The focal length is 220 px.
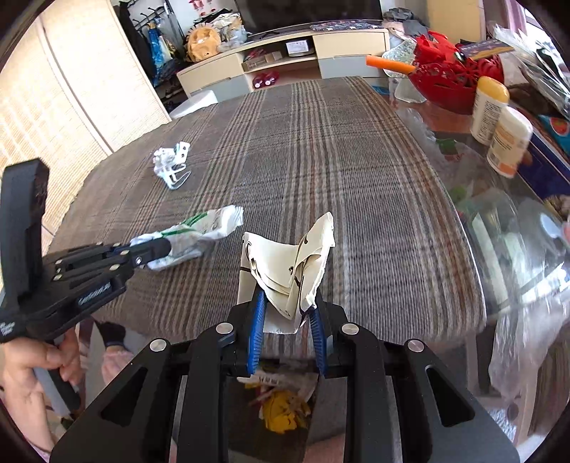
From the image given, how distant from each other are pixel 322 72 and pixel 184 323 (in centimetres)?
152.6

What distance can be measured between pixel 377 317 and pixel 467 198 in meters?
0.171

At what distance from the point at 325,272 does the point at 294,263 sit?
5.7cm

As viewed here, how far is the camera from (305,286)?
100mm

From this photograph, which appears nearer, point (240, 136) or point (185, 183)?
point (185, 183)

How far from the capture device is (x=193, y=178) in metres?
0.287

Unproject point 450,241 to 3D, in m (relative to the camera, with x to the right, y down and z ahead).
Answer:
(0.139, 0.006, 0.145)

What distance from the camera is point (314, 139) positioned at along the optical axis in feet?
0.879

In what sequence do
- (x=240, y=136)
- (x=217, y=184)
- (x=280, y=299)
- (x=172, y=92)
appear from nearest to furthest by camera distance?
(x=280, y=299)
(x=217, y=184)
(x=240, y=136)
(x=172, y=92)

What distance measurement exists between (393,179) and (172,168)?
0.314 meters

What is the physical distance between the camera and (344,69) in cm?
108.7

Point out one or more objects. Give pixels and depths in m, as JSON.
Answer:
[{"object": "crumpled cream paper carton", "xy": [288, 260], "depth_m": 0.117}]

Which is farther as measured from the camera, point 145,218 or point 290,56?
point 290,56

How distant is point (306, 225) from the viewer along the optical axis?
0.633ft

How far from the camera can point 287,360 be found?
13.9 cm

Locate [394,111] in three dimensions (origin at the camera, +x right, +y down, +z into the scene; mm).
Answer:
(168, -188, 267)

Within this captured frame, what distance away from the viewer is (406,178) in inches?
7.66

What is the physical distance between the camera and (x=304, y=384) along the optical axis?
341 mm
